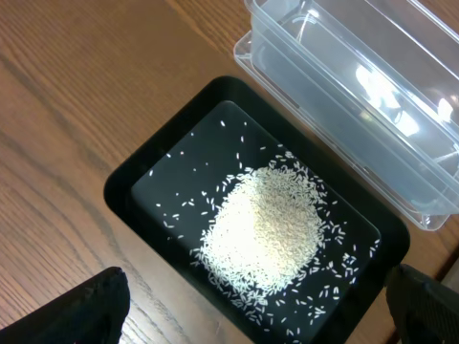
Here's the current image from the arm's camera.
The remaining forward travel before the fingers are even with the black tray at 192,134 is 26.7 cm.
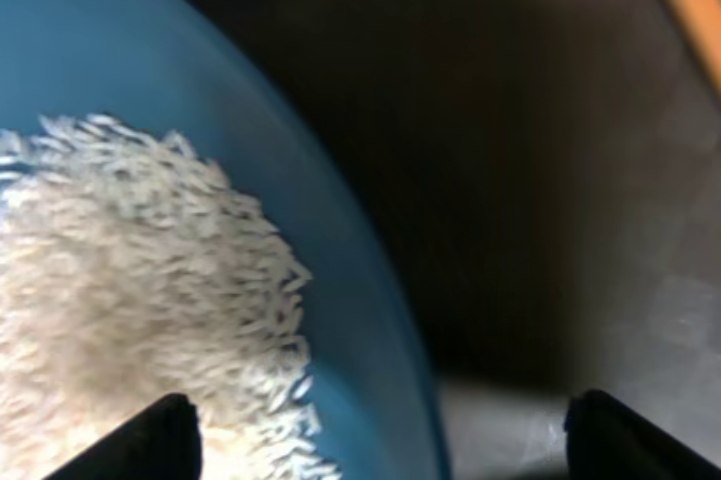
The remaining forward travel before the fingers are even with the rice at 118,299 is 3.9 cm.
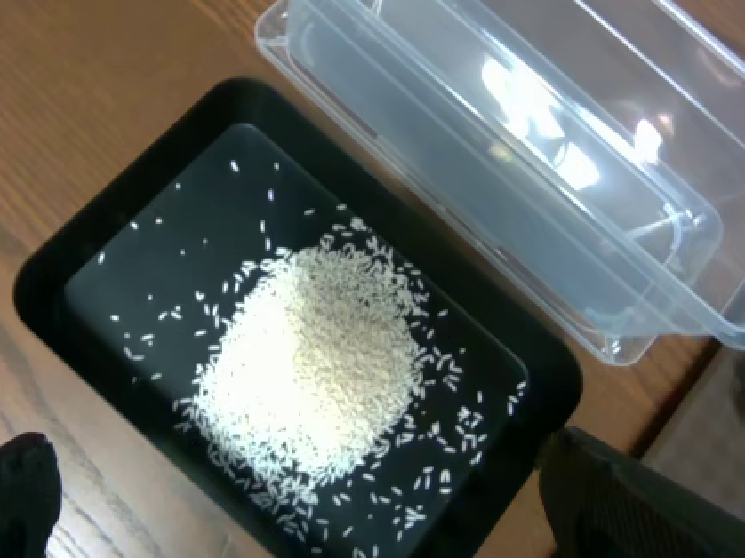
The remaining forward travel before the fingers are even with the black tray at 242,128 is 29.6 cm.
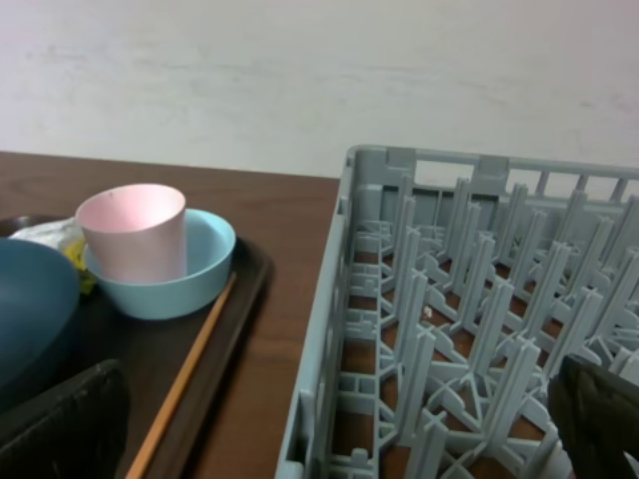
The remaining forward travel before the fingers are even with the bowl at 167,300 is 20.5 cm.
